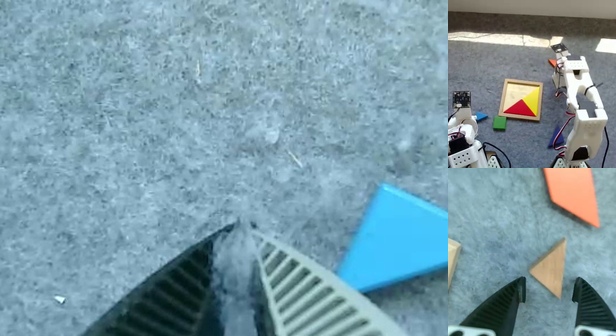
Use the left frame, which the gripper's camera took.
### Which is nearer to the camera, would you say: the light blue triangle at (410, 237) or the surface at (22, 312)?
The light blue triangle at (410, 237).

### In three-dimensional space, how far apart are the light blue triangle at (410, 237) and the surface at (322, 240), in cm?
2.4 centimetres.

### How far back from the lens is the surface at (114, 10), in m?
0.167 metres.

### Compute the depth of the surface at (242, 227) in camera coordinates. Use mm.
138 millimetres.

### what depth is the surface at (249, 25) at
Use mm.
153 millimetres.

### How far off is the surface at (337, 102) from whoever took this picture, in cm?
14.2 centimetres.

